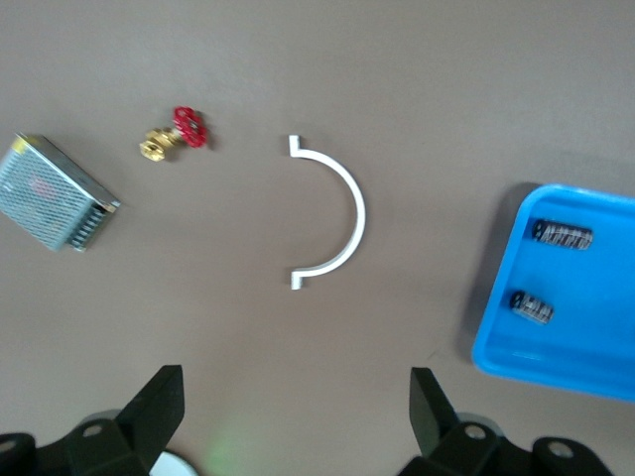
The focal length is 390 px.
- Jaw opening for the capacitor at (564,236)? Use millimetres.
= 29
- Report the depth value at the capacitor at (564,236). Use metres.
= 0.468
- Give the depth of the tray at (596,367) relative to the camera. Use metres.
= 0.544
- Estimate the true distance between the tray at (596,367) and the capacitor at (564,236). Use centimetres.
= 22.2
